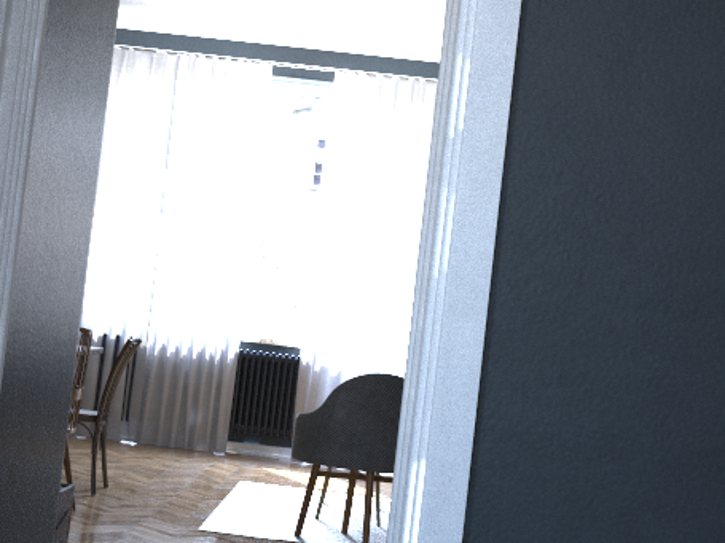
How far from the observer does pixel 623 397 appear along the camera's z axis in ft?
7.94

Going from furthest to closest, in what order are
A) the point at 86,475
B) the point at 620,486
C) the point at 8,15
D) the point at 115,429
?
the point at 115,429 > the point at 86,475 > the point at 8,15 > the point at 620,486

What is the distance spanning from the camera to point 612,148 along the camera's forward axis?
243 centimetres

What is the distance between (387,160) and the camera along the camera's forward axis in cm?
992

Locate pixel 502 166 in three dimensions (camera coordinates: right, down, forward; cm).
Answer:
(24, -18, 241)

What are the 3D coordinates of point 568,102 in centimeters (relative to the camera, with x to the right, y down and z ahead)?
(35, -29, 244)

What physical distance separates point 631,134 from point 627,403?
461mm

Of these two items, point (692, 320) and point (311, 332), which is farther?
point (311, 332)

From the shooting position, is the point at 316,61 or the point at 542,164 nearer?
the point at 542,164

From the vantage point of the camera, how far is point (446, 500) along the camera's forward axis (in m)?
2.38

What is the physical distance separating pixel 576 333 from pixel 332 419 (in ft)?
13.5

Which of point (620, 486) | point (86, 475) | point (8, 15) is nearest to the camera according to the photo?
point (620, 486)

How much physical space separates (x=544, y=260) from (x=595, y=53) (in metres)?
0.37

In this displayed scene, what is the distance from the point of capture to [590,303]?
2425 millimetres

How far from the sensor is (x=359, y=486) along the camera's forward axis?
8906mm

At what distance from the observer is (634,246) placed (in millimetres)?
2428

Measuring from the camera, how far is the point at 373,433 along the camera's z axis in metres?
6.45

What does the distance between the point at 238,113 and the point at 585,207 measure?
7717 millimetres

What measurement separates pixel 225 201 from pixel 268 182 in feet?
1.79

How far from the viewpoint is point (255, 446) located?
10.1 m

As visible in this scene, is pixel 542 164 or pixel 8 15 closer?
pixel 542 164

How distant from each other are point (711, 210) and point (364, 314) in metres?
7.48

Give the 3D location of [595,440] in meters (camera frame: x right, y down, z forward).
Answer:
(0.40, 0.29, 2.42)
